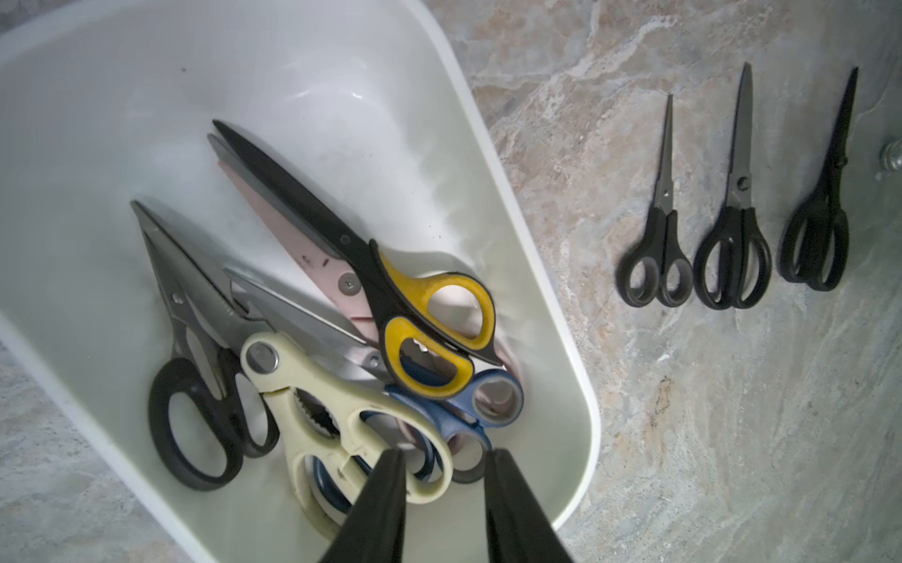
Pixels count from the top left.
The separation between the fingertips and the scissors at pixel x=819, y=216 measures 37 centimetres.
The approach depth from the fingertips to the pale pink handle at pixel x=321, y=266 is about 9 centimetres.
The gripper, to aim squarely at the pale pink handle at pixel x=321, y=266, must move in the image up.
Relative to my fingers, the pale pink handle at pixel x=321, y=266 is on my left.
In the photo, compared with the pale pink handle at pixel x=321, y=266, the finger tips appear lower.
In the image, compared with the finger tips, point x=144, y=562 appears lower.
